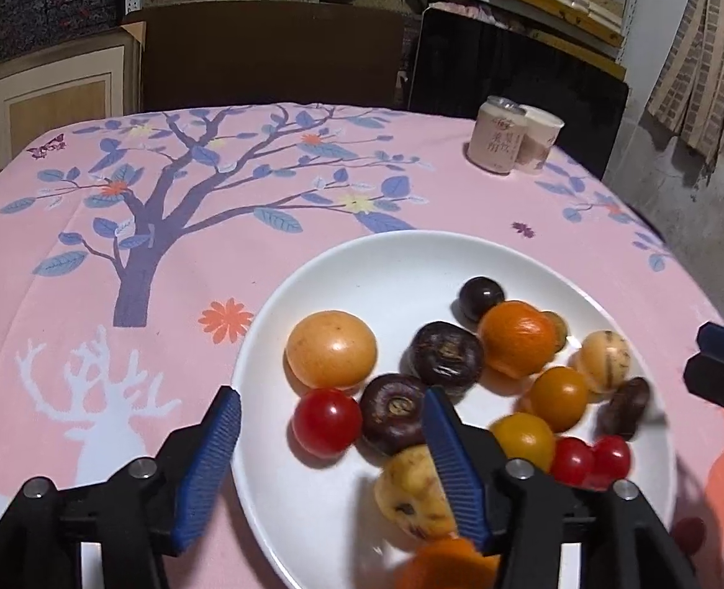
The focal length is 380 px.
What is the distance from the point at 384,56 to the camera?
1.079 m

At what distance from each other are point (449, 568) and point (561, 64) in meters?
1.549

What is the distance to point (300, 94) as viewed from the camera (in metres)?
1.098

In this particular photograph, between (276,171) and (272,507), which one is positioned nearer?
(272,507)

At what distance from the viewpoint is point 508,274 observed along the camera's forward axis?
260 millimetres

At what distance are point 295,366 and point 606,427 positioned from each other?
18.4 cm

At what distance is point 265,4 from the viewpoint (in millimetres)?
888

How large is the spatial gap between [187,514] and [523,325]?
0.593ft

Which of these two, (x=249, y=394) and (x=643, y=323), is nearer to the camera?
(x=249, y=394)

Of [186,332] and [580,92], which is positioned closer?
[186,332]

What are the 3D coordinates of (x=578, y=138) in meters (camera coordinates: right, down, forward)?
(0.919, -0.649, 1.321)

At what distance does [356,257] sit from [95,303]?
0.172m

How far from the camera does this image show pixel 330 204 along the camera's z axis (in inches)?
13.04

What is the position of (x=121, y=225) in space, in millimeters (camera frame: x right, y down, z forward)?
(-193, -57, 261)

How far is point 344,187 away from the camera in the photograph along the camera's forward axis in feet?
1.169

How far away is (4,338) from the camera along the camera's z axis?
0.161 m

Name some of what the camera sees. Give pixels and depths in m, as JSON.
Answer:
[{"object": "red tomato", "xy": [327, 421], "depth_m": 0.150}, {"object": "small dark plum", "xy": [480, 298], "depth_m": 0.230}, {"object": "desk", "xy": [25, 276], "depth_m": 0.198}, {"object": "white plate", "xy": [398, 263], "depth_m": 0.246}, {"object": "dark round fruit", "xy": [394, 411], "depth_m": 0.166}, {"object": "can", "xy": [500, 141], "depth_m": 0.428}]

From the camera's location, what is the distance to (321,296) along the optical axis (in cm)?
21.2
